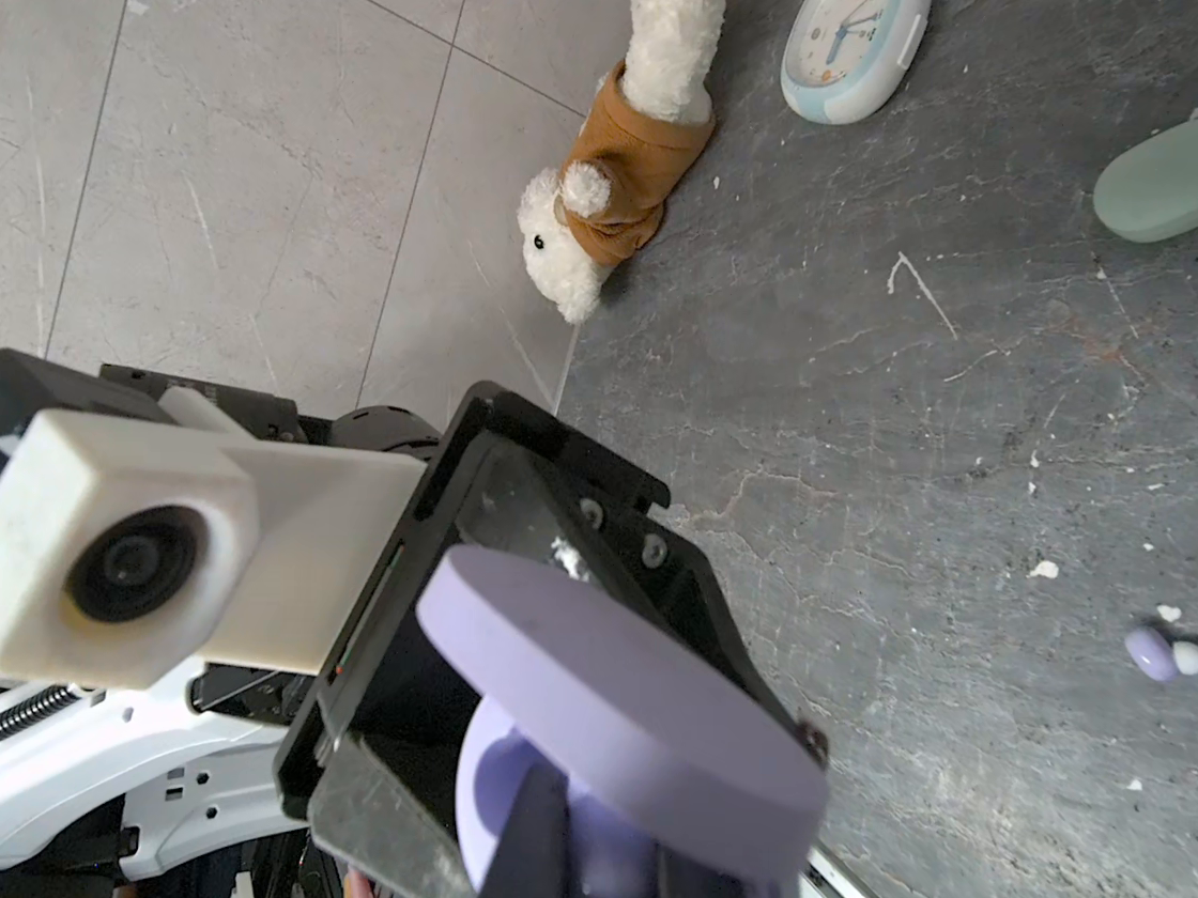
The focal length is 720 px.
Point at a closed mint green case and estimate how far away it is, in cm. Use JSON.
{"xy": [1173, 179], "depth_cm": 32.4}
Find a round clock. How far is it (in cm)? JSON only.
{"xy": [853, 37], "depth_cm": 48.2}
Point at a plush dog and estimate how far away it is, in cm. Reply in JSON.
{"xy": [620, 157], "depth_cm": 58.7}
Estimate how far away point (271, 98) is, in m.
0.63
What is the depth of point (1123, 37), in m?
0.38
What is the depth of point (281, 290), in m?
0.67
